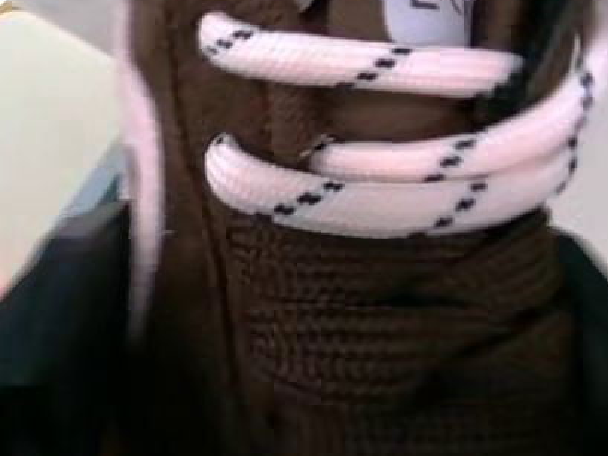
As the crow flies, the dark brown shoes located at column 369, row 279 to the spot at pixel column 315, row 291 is 0.2 inches.
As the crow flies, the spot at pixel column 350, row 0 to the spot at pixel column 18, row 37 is 7.5 inches.
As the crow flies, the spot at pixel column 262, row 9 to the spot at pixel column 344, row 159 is 0.7 inches.
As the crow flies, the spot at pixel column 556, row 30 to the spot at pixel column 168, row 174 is 1.8 inches.
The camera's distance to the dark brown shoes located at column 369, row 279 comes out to 2.6 inches.
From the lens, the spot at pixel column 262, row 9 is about 2.5 inches away.
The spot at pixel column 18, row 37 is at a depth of 8.3 inches.
